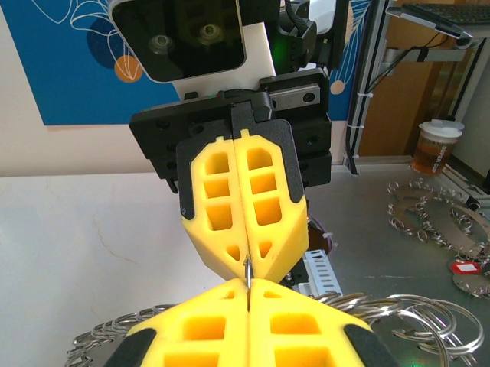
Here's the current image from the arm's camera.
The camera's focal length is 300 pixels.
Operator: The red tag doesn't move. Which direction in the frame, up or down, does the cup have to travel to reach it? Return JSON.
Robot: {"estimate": "down"}
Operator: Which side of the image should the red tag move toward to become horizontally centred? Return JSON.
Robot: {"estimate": "left"}
